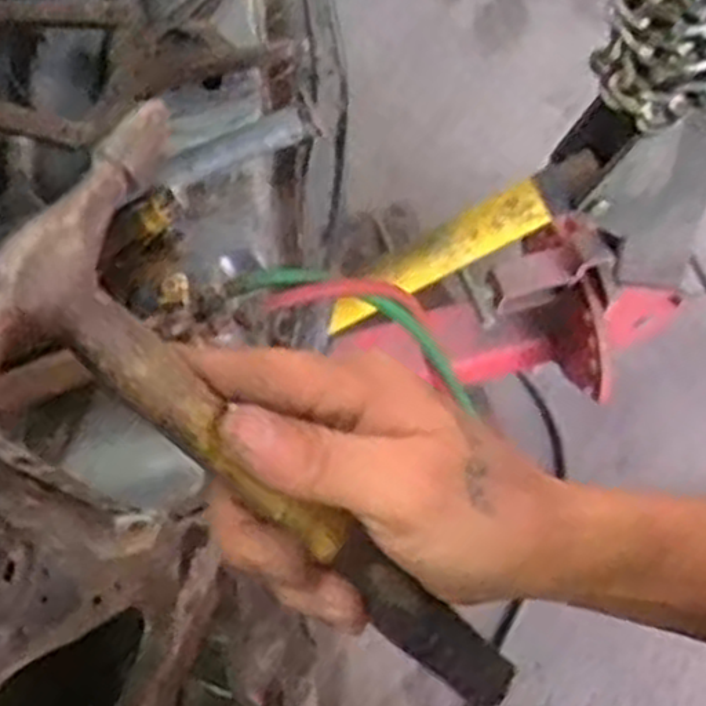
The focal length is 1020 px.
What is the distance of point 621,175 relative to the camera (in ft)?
3.515

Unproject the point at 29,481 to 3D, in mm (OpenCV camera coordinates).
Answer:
(-142, 57, 443)

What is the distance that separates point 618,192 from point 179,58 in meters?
0.513

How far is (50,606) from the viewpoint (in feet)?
1.652

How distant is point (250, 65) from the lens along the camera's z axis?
0.806 meters

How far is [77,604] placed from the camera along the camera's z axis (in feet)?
1.699

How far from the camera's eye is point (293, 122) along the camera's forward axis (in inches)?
28.59

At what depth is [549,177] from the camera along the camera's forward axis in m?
1.144

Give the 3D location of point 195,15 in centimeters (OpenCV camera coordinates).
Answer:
(-12.7, -27.1, 81.2)

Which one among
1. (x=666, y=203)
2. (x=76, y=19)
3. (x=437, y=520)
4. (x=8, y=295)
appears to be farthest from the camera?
(x=666, y=203)

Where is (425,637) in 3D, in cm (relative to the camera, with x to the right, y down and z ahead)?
(2.5, 10.1, 36.0)

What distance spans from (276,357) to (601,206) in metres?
0.853

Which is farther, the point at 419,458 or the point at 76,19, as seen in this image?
the point at 76,19

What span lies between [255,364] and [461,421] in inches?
2.65

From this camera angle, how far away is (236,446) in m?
0.311

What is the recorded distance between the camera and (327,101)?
94.3 cm

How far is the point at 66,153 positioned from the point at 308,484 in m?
0.553

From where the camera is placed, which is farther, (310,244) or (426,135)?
(426,135)

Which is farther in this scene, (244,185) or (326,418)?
(244,185)

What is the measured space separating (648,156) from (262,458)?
0.834m

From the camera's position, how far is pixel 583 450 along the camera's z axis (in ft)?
4.957

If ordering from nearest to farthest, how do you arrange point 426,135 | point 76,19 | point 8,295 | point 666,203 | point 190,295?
point 8,295, point 190,295, point 76,19, point 666,203, point 426,135

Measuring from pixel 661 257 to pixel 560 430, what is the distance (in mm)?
322
